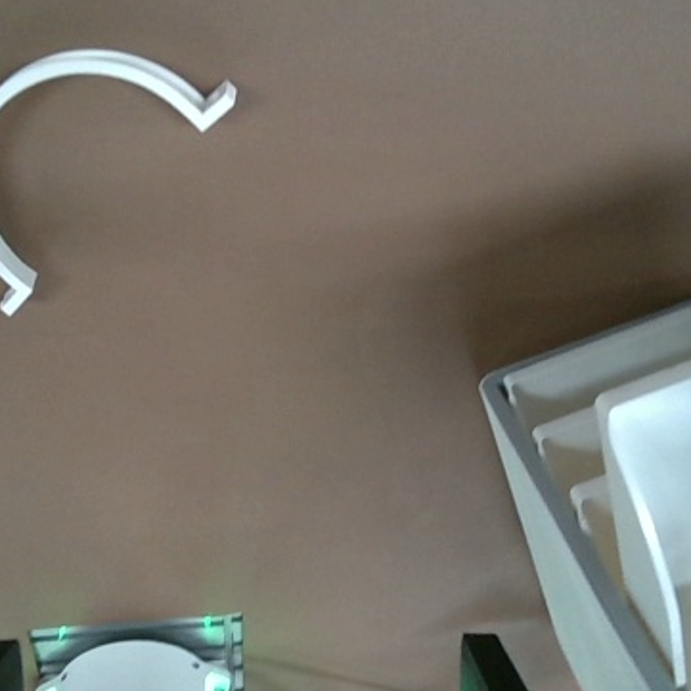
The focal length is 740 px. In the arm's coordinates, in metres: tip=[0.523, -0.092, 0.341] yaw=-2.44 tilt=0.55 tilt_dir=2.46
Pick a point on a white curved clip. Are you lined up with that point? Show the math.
White curved clip: at (203, 111)
Where the gripper would land: (205, 141)
Error right in the image ~ 0.000 m
Error up in the image ~ 0.023 m
Image right, in the arm's axes = (cos(yaw), sin(yaw)) = (cos(-2.44), sin(-2.44)) = (-0.764, -0.645)
Image up, in the arm's axes = (-sin(yaw), cos(yaw)) = (0.645, -0.764)
Move = error right * image right + error up * image up = 0.000 * (-0.764, -0.645) + 0.023 * (0.645, -0.764) = (0.015, -0.018) m
New position = tip + move = (0.523, -0.092) + (0.015, -0.018) = (0.538, -0.110) m
Length of the move = sqrt(0.015**2 + (-0.018)**2) = 0.023 m
Lined up (within 0.02 m)? 0.023 >= 0.02, so no
